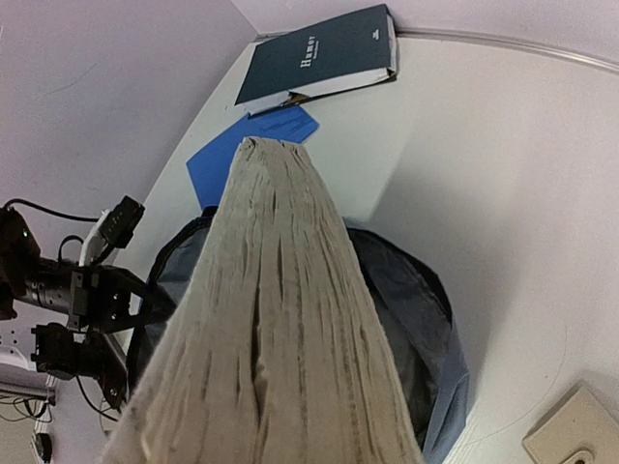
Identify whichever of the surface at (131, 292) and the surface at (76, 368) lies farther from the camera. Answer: surface at (76, 368)
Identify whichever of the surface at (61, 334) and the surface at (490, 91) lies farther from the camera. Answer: surface at (61, 334)
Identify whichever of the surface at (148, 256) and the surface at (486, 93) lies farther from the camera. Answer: surface at (148, 256)
